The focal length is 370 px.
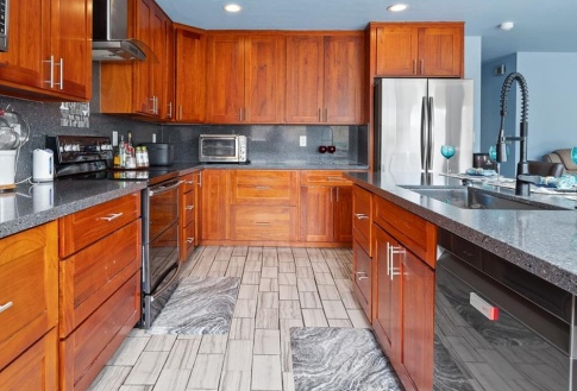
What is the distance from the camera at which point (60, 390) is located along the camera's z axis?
138 centimetres

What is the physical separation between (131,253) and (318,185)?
2.38m

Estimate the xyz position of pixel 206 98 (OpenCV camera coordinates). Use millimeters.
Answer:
(-955, -1131, 4118)

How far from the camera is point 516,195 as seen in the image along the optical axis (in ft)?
5.20

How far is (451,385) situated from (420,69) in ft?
11.2

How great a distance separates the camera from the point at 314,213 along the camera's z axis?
13.3ft

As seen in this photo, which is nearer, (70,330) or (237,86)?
(70,330)

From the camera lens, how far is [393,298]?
5.96 ft

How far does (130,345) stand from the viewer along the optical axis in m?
2.09

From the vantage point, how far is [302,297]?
2815 mm

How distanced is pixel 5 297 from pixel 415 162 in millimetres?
3611

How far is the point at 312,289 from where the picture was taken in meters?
2.98

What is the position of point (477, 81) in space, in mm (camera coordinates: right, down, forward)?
(2219, -1384, 4514)

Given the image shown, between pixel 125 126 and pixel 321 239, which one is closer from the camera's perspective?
pixel 125 126

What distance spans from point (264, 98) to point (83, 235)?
3.06 metres

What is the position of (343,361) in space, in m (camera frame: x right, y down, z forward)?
(0.26, 0.82, 2.05)

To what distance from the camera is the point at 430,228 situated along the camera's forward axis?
53.0 inches

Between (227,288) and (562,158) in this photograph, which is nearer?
(227,288)

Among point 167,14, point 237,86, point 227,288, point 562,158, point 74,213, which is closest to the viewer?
point 74,213

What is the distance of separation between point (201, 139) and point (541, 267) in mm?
3793

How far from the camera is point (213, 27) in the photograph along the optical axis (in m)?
3.95

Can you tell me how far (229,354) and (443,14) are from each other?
3.58 meters

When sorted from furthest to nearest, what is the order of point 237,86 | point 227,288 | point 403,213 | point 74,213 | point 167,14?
point 237,86 → point 167,14 → point 227,288 → point 403,213 → point 74,213
